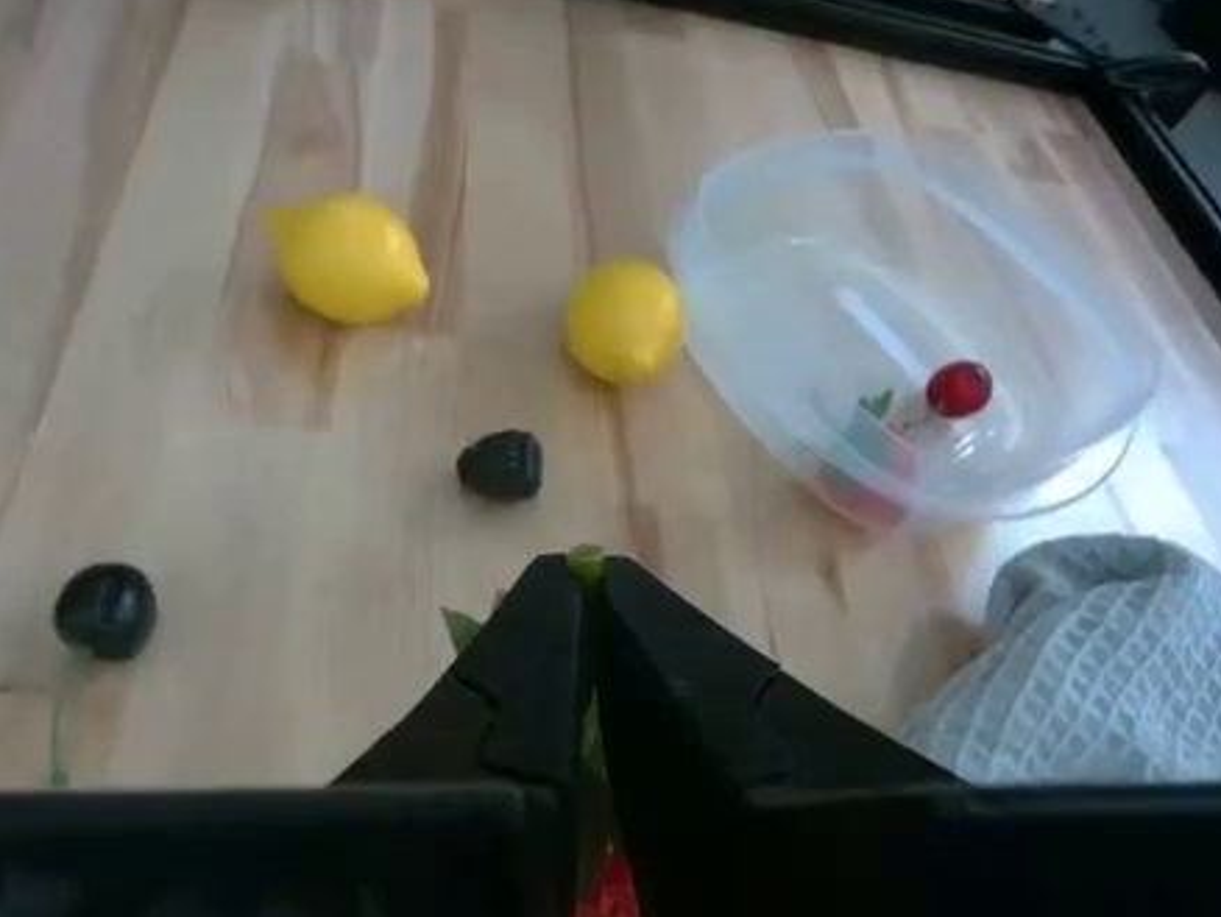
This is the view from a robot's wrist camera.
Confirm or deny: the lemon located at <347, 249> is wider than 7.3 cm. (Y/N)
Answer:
N
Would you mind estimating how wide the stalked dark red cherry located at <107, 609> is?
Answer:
Something like 2.4 cm.
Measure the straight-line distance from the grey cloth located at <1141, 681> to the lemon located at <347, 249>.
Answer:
The distance is about 26.8 cm.
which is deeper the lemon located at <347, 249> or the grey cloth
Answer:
the lemon
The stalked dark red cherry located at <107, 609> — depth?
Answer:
Depth: 22.7 cm.
